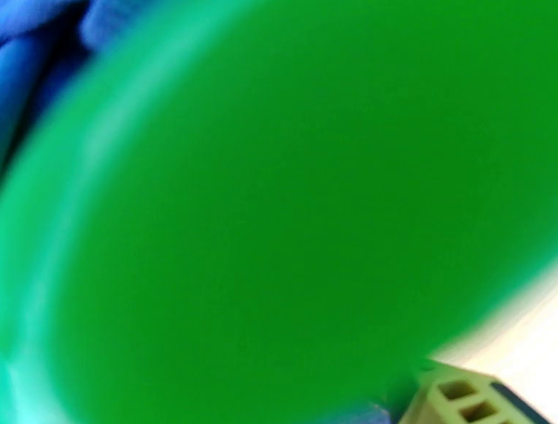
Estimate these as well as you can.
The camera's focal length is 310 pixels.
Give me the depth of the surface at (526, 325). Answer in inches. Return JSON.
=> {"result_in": 3.5}
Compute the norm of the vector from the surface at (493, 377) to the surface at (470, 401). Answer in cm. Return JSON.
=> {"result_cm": 1.4}
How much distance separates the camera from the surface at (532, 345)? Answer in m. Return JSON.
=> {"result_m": 0.088}
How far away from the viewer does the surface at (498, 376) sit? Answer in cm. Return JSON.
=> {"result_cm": 9.2}
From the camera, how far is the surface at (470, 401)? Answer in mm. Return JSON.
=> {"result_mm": 54}
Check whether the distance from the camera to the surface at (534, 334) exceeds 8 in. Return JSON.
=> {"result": false}
